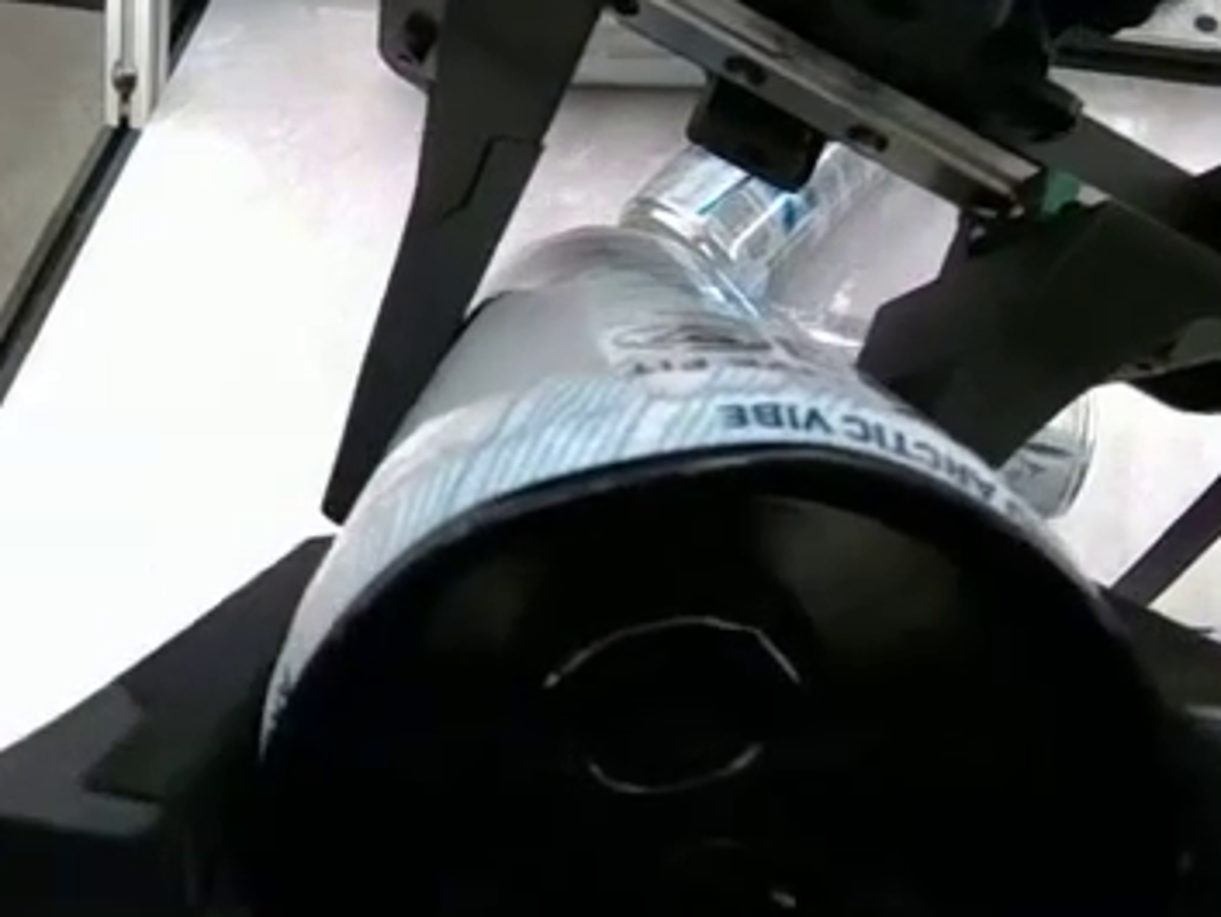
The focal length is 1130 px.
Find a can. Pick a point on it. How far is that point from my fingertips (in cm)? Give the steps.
Where the fingertips would meet: at (654, 612), depth ≈ 10.9 cm
Can: at (703, 686), depth ≈ 7.5 cm
Ahead = object depth - fingertip depth = 7.5 - 10.9 = -3.4 cm
Right of the fingertips ≈ 0.0 cm
Down from the fingertips ≈ -0.1 cm
Total distance = √(ahead² + right² + down²) = √((-3.4)² + 0.0² + (-0.1)²) = 3.4 cm
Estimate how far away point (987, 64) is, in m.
0.154
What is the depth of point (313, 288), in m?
0.430
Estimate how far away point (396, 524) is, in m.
0.074
